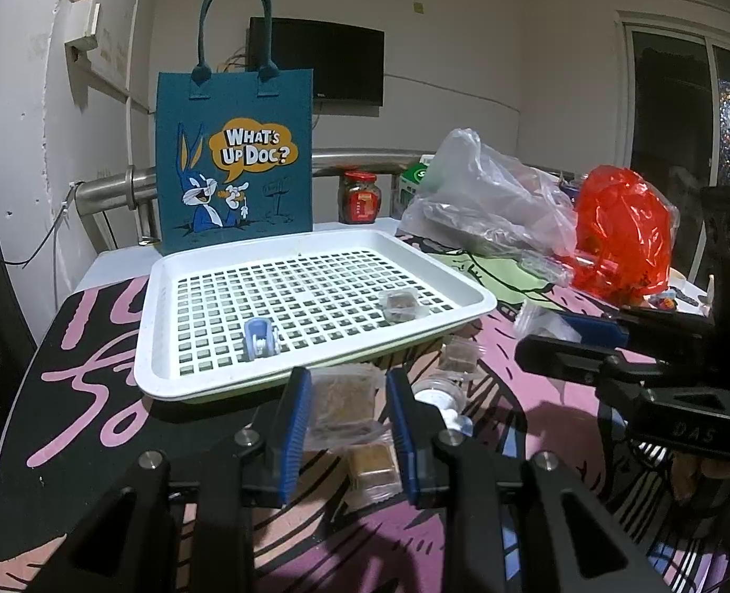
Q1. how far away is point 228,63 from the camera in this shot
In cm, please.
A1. It's roughly 118.2 centimeters from the lens.

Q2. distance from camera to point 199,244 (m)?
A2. Its depth is about 0.468 meters.

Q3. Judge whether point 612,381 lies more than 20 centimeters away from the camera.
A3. No

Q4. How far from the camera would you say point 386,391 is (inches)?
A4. About 4.6 inches from the camera.

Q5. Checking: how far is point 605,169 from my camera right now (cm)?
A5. Roughly 37.2 centimeters from the viewpoint.

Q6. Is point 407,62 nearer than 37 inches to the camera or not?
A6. No

